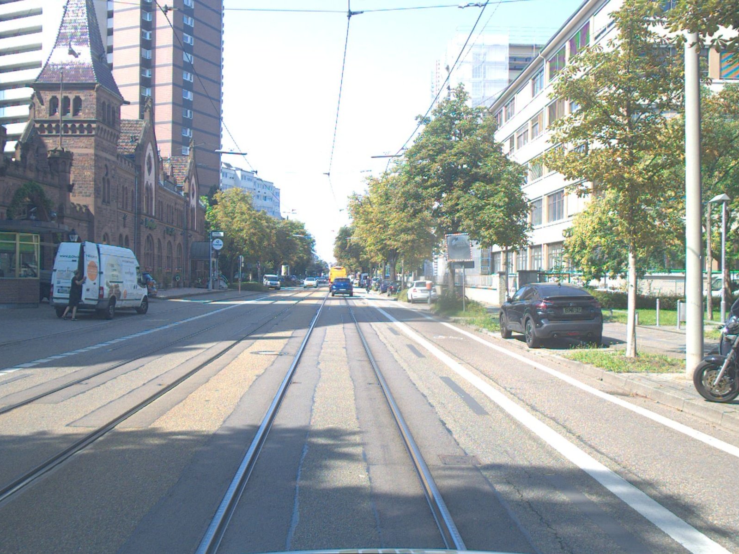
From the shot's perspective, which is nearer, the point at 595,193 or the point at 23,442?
the point at 23,442

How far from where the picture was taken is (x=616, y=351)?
16142 millimetres

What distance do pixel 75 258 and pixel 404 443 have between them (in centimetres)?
2185

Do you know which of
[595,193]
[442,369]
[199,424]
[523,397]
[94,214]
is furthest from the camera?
[94,214]

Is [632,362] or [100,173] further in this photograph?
[100,173]

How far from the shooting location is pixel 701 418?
9.47 m

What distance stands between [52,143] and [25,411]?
130 ft

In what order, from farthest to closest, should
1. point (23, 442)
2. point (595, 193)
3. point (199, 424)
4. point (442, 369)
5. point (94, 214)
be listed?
point (94, 214)
point (595, 193)
point (442, 369)
point (199, 424)
point (23, 442)

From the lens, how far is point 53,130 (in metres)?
44.2

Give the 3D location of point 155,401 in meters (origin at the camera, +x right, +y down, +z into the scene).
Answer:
(-2.67, 1.49, 9.27)

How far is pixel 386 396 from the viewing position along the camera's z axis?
10.2 m

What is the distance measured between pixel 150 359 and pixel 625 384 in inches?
333

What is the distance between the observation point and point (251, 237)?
7968 centimetres

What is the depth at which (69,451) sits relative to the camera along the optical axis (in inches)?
258

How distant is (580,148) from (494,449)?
1004cm

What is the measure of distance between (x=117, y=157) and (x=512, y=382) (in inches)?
1613

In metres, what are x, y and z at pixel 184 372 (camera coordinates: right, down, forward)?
(-3.05, 1.50, 12.26)

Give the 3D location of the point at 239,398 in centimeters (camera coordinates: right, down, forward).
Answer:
(-168, 150, 961)

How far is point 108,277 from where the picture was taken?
26.4 metres

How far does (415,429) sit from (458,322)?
2024 cm

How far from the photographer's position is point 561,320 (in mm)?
18024

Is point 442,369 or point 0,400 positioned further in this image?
point 442,369

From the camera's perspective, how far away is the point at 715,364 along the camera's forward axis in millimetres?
9838
